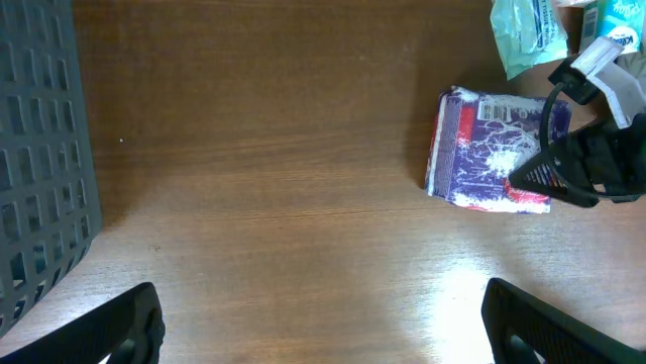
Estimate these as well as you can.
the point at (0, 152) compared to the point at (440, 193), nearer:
the point at (0, 152)
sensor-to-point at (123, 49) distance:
34.0 centimeters
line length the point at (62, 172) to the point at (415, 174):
36.3 centimeters
